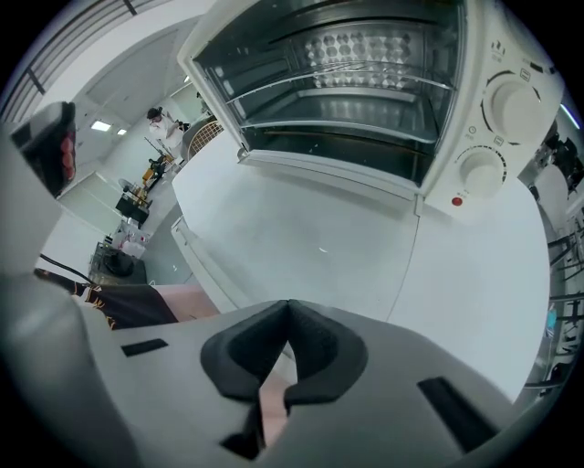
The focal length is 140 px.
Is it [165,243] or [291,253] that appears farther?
[165,243]

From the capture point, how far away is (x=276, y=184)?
9.96 inches

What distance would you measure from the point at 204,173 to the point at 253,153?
0.233 m

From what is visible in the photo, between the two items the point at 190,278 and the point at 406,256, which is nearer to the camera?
the point at 406,256

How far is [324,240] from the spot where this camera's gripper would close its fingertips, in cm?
10.0

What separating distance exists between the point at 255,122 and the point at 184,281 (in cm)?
159.5

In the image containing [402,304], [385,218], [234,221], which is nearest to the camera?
[402,304]

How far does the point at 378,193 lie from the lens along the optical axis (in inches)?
6.72

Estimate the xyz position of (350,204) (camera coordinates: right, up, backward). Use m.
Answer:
(0.089, 0.040, -0.189)

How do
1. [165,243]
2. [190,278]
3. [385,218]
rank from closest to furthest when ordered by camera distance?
[385,218], [190,278], [165,243]

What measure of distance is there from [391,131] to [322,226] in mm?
142

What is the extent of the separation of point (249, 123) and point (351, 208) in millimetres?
232

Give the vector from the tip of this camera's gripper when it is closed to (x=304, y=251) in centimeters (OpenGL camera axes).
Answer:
(2.6, 2.6, -7.8)

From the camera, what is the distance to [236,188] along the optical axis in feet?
0.941

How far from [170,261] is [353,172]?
2.058m

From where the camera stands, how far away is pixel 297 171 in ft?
0.802

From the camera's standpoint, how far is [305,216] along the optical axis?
20.6 cm

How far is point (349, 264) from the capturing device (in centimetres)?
16.0

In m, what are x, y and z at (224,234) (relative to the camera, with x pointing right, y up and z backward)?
(-0.120, -0.005, -0.241)

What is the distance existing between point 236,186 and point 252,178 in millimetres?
40

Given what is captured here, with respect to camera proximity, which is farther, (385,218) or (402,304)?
(385,218)

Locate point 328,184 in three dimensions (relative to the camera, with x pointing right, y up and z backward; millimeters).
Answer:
(62, 78, -215)

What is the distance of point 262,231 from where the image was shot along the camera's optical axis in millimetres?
218

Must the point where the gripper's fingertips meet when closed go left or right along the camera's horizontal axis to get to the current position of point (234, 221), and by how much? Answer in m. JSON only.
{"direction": "left", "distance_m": 0.095}

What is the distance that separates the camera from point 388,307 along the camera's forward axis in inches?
5.02

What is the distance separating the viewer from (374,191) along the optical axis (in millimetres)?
173

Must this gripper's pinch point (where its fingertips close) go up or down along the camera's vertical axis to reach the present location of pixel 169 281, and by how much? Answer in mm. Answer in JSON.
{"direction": "down", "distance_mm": 542}
